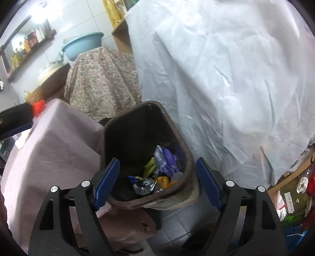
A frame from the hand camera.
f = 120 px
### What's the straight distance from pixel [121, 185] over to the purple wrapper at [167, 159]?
About 20.4 centimeters.

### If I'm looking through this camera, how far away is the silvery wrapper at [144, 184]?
About 41.9 centimeters.

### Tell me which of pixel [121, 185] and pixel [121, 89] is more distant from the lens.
Pixel [121, 89].

